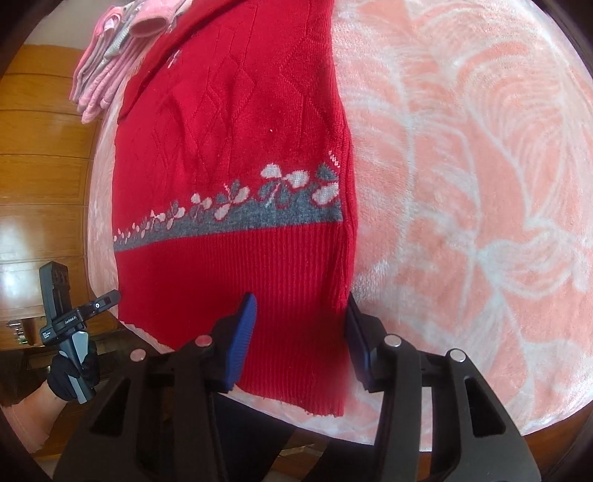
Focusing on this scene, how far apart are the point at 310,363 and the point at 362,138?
120 mm

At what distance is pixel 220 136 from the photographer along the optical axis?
5.77 inches

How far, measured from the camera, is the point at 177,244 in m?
0.176

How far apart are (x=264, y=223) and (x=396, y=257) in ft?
0.237

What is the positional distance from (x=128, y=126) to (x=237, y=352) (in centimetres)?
40.8

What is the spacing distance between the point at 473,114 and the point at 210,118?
0.592 feet

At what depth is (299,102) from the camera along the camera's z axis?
0.368 feet

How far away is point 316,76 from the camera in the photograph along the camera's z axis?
105 millimetres

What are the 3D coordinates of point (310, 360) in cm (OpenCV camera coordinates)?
(0.7, 6.3, 11.1)

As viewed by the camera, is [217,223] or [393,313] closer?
[393,313]

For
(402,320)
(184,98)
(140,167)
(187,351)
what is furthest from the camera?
(140,167)

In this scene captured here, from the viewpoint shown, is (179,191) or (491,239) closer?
(491,239)

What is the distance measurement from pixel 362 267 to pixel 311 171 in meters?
0.054

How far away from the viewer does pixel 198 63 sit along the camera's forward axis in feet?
0.544

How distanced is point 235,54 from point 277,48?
50 millimetres

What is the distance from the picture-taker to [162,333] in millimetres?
193

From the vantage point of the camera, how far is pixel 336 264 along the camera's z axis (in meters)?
0.105

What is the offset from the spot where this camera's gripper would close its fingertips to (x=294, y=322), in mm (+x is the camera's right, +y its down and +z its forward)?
(-3, 6, -12)

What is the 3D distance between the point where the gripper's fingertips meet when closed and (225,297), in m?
0.051

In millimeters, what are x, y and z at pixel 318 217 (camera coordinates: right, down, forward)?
(10, -12, 108)

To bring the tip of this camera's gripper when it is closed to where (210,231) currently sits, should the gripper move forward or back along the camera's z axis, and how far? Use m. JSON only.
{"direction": "forward", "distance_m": 0.022}

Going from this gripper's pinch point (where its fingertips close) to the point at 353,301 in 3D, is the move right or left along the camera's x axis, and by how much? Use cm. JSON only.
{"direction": "right", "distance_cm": 2.5}

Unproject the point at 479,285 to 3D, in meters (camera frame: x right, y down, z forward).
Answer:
(0.080, 0.018, 0.075)

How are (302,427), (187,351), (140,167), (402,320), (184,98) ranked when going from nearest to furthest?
(187,351) < (402,320) < (302,427) < (184,98) < (140,167)

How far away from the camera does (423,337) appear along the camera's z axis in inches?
3.47

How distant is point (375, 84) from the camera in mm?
94

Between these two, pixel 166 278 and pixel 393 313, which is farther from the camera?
pixel 166 278
